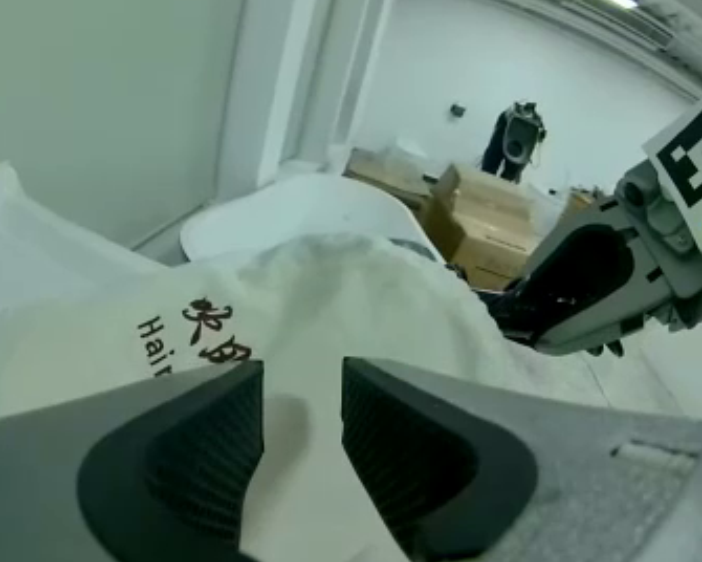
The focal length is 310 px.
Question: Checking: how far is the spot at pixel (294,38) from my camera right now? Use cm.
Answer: 84.2 cm

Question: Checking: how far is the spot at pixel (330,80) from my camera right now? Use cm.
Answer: 170.1 cm

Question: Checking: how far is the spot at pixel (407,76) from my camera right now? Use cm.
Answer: 342.6 cm

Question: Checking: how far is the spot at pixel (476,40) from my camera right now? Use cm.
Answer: 309.3 cm

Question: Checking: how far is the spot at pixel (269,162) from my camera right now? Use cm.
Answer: 111.0 cm

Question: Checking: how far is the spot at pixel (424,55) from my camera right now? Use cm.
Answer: 326.2 cm

